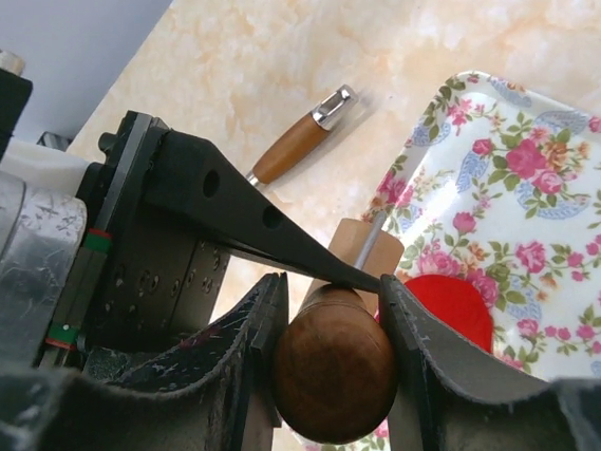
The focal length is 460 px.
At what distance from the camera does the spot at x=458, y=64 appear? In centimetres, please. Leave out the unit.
32.9

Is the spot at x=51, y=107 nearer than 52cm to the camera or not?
no

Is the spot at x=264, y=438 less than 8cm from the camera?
no

